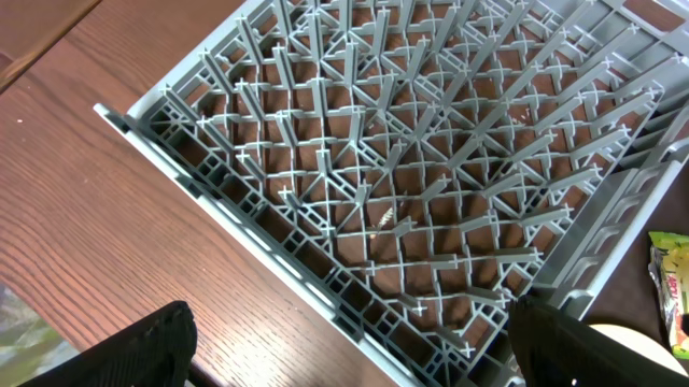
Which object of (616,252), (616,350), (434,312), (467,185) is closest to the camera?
(616,350)

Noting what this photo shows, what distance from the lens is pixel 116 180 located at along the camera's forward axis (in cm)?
41.6

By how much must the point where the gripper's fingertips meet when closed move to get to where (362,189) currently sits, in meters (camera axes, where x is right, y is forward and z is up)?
(0.018, 0.297, 0.038)

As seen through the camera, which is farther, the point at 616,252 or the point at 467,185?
the point at 467,185

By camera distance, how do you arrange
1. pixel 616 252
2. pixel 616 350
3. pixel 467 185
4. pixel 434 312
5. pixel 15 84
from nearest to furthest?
pixel 616 350 < pixel 616 252 < pixel 434 312 < pixel 467 185 < pixel 15 84

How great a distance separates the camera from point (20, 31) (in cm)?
42.1

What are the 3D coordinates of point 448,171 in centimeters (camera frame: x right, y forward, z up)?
(11.9, 41.1, 2.7)

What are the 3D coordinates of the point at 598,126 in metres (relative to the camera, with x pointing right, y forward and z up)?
(0.309, 0.426, 0.083)

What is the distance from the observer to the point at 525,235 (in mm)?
395

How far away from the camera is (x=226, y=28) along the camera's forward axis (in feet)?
1.41

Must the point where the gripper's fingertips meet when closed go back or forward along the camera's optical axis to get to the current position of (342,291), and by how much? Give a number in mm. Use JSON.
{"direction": "forward", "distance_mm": 282}

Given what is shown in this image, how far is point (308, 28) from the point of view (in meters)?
0.44

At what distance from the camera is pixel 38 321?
0.38 meters

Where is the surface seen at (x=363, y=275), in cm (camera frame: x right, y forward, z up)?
(1.8, 38.6, -9.0)

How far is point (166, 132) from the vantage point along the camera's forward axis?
415mm

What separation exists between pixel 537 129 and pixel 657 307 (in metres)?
0.24

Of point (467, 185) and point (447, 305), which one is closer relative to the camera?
point (447, 305)

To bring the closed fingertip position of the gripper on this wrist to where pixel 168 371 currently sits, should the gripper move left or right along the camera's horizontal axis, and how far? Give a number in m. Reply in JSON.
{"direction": "left", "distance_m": 0.043}

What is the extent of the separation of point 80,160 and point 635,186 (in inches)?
24.70

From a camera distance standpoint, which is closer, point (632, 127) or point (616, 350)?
point (616, 350)

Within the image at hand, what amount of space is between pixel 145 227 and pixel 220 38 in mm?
244

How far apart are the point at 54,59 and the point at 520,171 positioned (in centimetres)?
59.2

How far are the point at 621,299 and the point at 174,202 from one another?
526mm

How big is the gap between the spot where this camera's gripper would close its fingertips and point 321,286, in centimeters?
27.3

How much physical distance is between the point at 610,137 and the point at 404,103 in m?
0.24

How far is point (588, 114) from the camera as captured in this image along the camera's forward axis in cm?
43.2

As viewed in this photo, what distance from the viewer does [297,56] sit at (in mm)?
437
